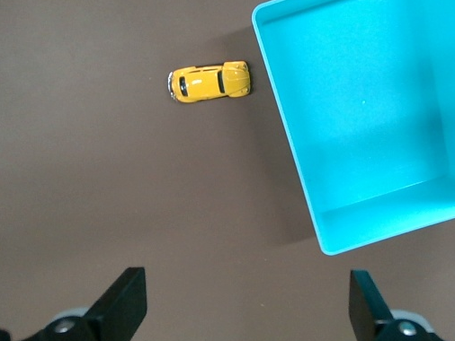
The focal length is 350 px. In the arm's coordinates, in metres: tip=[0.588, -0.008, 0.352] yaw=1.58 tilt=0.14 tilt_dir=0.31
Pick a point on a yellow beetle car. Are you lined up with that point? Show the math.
Yellow beetle car: at (194, 83)
Where the gripper would land: (253, 132)
Error right in the picture ≈ -0.075 m
Error up in the picture ≈ 0.073 m
Picture right, in the arm's axes = (cos(yaw), sin(yaw)) = (cos(1.58), sin(1.58)) = (-0.009, 1.000)
Picture up, in the arm's axes = (-sin(yaw), cos(yaw)) = (-1.000, -0.009)
Move = error right * picture right + error up * picture up = -0.075 * (-0.009, 1.000) + 0.073 * (-1.000, -0.009) = (-0.072, -0.076) m
Target = tip + move = (0.588, -0.008) + (-0.072, -0.076) = (0.516, -0.084) m
Length of the move = sqrt((-0.072)^2 + (-0.076)^2) = 0.105 m
Lined up (within 0.02 m)? 0.105 >= 0.02, so no
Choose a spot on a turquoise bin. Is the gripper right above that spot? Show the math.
Turquoise bin: at (372, 51)
Where the gripper would land: (253, 132)
Error right in the picture ≈ 0.168 m
Error up in the picture ≈ 0.112 m
Picture right, in the arm's axes = (cos(yaw), sin(yaw)) = (cos(1.58), sin(1.58)) = (-0.009, 1.000)
Picture up, in the arm's axes = (-sin(yaw), cos(yaw)) = (-1.000, -0.009)
Move = error right * picture right + error up * picture up = 0.168 * (-0.009, 1.000) + 0.112 * (-1.000, -0.009) = (-0.114, 0.167) m
Target = tip + move = (0.588, -0.008) + (-0.114, 0.167) = (0.474, 0.159) m
Length of the move = sqrt((-0.114)^2 + 0.167^2) = 0.202 m
Lined up (within 0.02 m)? 0.202 >= 0.02, so no
